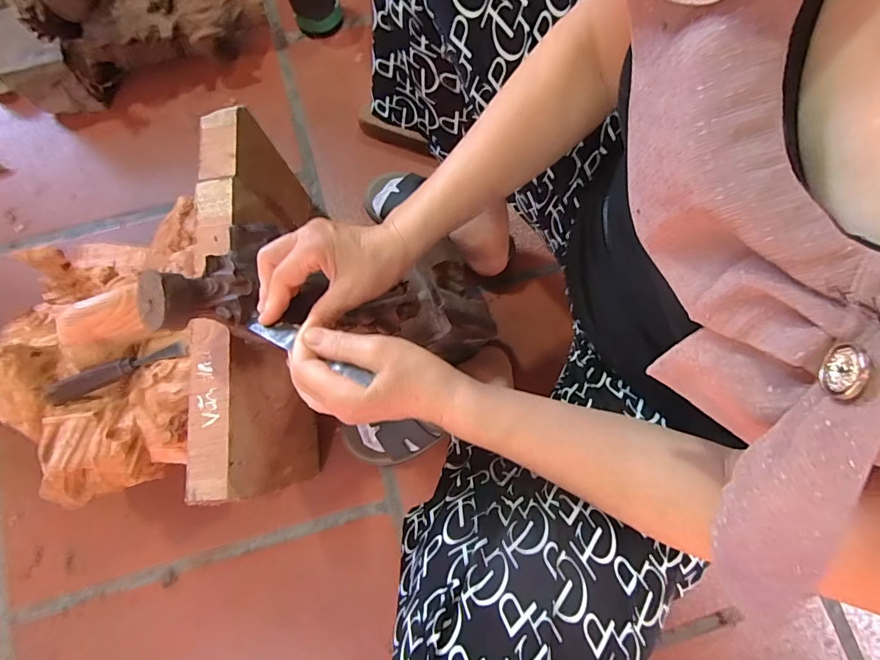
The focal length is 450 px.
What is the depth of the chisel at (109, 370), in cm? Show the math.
Edge pixels: (47, 399), (185, 342)
True size ≈ 15.9 cm
Size in the image = √((185 − 47)² + (399 − 342)²) = 149 px
Depth = focal length × true size ÷ size in the image = 450 × 15.9 ÷ 149 = 48.0 cm
